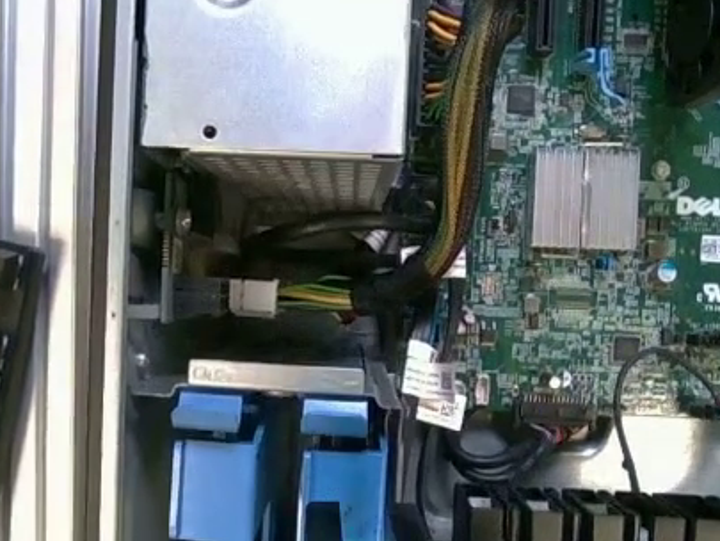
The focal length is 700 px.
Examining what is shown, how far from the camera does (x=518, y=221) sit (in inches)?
12.42

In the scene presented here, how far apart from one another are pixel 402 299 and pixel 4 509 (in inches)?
9.42

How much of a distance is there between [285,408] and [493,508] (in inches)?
3.60

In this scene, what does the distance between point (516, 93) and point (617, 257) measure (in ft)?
0.276

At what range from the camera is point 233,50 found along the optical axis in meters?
0.167

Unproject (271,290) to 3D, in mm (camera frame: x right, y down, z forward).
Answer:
(-30, 7, 231)

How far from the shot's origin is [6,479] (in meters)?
0.333

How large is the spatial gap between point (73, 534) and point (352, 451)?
230mm

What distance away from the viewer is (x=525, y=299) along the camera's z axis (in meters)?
0.315

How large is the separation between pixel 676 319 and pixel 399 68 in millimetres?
209

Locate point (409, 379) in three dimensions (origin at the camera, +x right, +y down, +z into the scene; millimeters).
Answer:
(18, 40, 252)

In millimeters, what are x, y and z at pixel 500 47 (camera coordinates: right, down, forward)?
(46, -73, 237)

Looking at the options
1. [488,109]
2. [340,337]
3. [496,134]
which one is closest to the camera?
[488,109]

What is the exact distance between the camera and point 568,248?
1.013 ft

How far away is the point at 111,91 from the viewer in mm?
166

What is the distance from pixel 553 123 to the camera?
31.6cm

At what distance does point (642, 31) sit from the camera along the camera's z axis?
31.7 centimetres

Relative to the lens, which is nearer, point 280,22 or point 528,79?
point 280,22

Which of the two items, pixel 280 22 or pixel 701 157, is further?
pixel 701 157

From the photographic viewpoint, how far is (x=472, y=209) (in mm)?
239

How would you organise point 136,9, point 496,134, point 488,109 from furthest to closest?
point 496,134, point 488,109, point 136,9

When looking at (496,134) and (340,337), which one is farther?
(496,134)

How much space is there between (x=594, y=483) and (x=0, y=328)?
28.3cm
